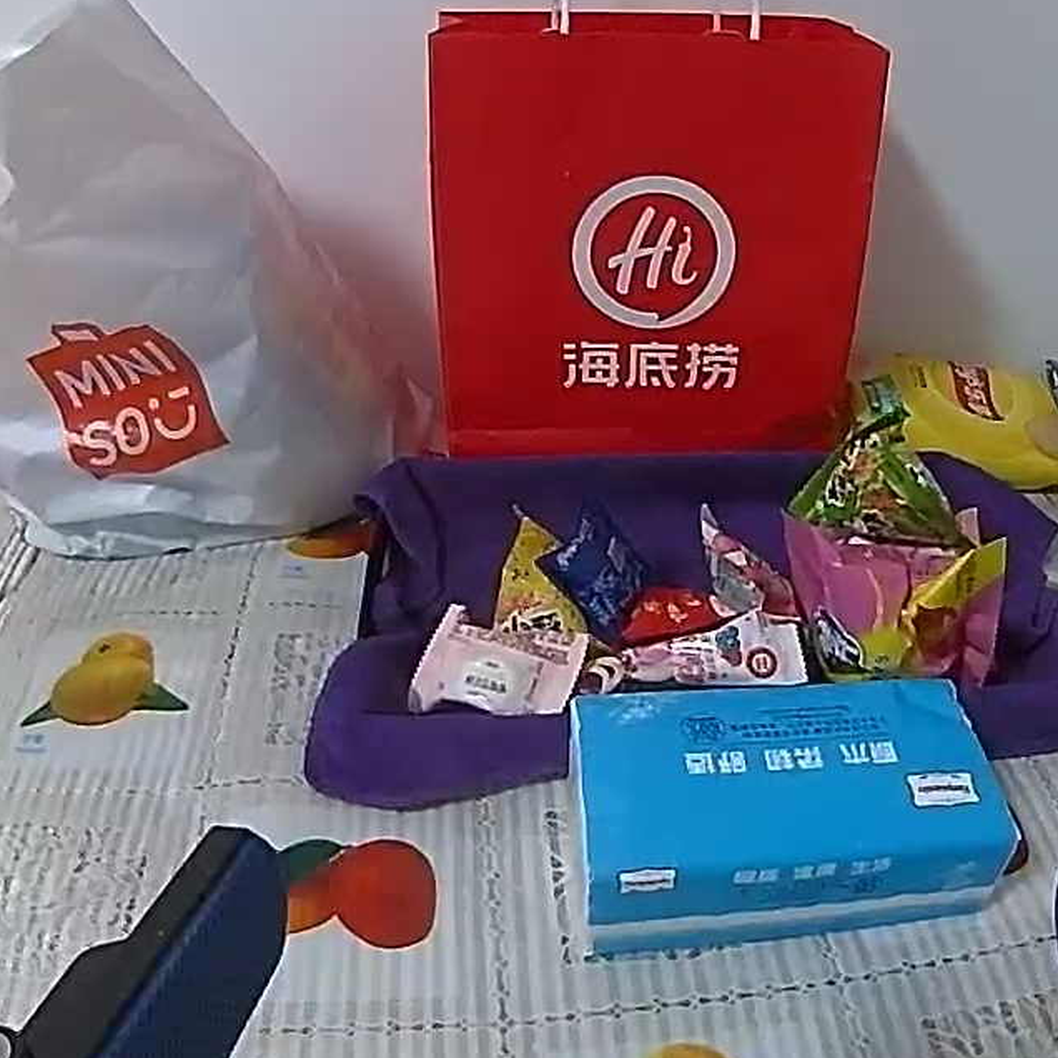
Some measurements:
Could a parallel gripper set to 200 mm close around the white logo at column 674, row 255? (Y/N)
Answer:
Y
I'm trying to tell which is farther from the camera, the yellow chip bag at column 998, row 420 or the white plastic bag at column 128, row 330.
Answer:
yellow chip bag
